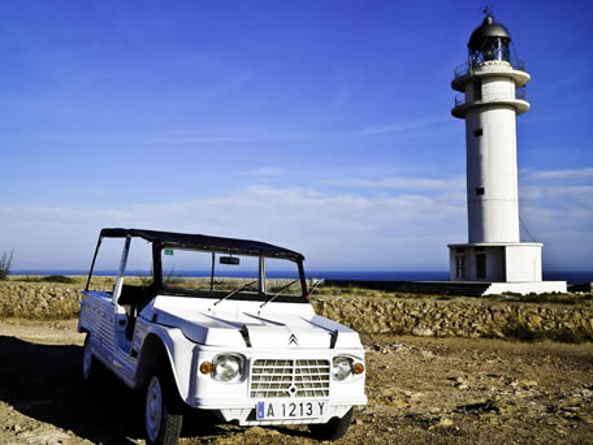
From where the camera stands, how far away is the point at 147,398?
5.21 m

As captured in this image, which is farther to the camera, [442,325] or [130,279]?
[442,325]

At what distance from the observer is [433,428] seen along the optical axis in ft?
20.7

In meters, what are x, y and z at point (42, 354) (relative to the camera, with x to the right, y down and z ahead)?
(-4.94, 2.57, 10.50)

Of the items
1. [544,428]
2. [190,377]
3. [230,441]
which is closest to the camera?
[190,377]

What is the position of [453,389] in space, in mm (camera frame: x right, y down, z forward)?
(2490, 2668, 8999)

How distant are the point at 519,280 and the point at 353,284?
9.84 m

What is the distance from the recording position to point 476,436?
20.1ft

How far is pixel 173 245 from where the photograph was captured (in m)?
6.30

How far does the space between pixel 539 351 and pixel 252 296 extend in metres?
10.7

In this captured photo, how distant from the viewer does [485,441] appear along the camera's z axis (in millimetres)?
5932

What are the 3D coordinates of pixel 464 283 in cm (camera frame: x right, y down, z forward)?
(905, 327, 3046)

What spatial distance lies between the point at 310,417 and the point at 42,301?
17593mm

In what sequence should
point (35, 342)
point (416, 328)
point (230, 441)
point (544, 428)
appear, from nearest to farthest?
point (230, 441) < point (544, 428) < point (35, 342) < point (416, 328)

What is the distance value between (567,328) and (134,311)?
49.5ft

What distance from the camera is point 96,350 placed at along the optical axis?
7318 mm

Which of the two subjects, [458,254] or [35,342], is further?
[458,254]

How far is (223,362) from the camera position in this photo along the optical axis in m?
4.76

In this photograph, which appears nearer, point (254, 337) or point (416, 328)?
point (254, 337)

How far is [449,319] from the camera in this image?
18404 millimetres

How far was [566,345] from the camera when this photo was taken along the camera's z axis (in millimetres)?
16102

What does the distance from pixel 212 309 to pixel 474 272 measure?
28802 millimetres

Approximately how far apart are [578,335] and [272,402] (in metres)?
15.2
